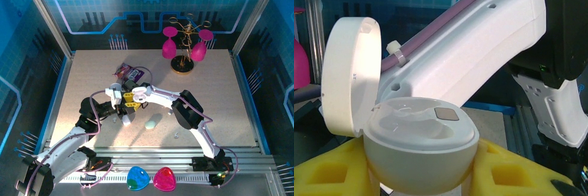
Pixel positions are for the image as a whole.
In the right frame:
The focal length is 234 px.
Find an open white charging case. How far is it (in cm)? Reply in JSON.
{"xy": [420, 149], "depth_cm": 6.4}
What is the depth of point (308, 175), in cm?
6.3
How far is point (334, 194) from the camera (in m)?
0.057
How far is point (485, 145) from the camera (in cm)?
8.0
